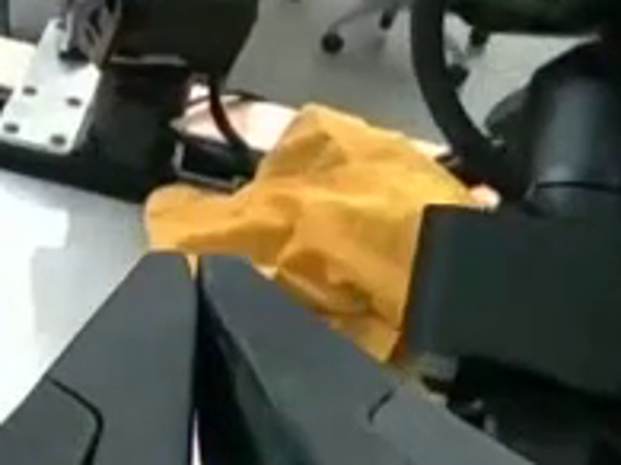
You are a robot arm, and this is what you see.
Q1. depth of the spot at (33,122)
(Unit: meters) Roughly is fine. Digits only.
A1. 0.63

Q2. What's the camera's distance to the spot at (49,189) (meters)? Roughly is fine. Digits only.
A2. 0.61

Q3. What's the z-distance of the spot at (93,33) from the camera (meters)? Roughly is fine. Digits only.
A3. 0.60

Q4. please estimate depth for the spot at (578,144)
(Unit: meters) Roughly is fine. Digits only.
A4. 0.29

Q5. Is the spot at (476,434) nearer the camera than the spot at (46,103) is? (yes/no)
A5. Yes.

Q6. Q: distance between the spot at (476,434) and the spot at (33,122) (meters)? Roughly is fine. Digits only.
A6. 0.60

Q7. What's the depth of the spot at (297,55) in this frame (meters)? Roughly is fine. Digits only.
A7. 3.06

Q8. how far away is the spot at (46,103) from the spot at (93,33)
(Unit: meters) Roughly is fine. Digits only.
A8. 0.08

